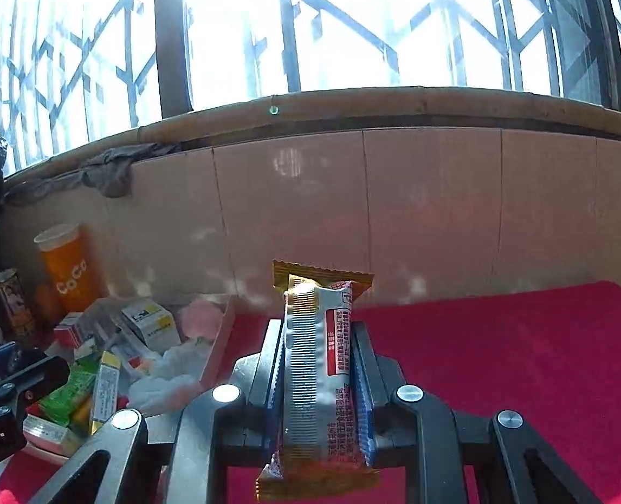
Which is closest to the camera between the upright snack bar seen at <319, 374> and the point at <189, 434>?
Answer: The point at <189, 434>.
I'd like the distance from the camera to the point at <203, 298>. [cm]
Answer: About 47.3 cm.
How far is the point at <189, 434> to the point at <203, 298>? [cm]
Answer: About 43.2 cm.
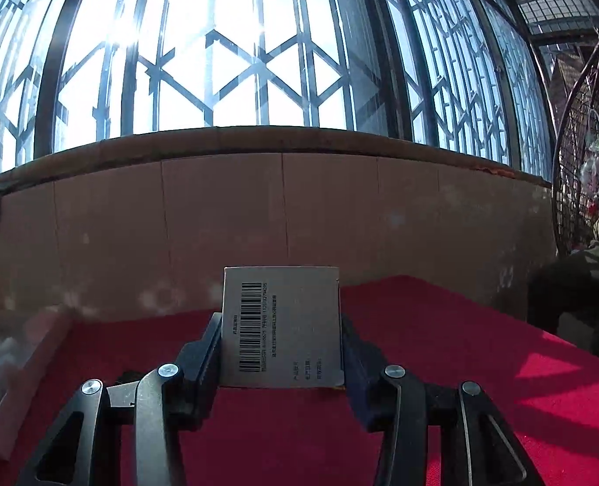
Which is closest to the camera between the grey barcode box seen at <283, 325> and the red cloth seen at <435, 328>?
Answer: The grey barcode box.
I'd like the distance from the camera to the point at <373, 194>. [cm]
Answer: About 50.4 cm.
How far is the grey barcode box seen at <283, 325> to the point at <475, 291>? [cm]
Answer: About 84.4 cm.
